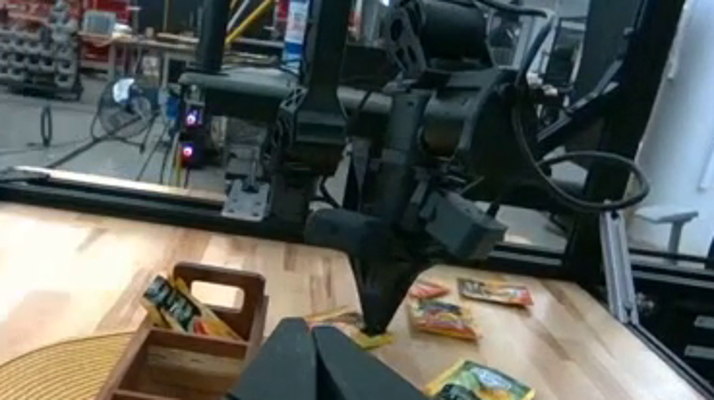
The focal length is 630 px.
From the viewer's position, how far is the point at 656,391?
0.689 meters

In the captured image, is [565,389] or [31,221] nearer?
[565,389]

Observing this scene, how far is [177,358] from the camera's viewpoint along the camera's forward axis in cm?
40.0

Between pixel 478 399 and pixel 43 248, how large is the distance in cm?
50.5

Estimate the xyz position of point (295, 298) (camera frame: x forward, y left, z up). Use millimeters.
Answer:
(727, 74, -116)

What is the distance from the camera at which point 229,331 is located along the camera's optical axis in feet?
1.501

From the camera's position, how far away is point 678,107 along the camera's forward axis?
152.88 inches

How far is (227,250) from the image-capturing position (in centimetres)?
82.9

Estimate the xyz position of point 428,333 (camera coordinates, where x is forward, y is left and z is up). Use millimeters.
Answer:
(722, -78, -152)

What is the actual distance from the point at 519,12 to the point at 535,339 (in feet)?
1.408

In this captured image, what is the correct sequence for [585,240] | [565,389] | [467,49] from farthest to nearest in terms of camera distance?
1. [585,240]
2. [565,389]
3. [467,49]

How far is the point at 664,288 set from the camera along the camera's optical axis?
1.052 meters

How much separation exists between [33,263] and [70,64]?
3324mm

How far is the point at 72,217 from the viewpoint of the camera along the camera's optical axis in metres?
0.809

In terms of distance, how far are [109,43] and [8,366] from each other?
348.3 centimetres

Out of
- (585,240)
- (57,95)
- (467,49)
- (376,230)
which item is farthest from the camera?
(57,95)

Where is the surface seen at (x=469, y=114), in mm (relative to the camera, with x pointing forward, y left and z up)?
(467, -77, 60)

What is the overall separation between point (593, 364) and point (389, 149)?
37.7 centimetres

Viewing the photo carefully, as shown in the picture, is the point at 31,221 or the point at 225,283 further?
the point at 31,221

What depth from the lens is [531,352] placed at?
0.718 meters

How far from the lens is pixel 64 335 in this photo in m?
0.531

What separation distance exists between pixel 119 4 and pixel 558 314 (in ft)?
11.629
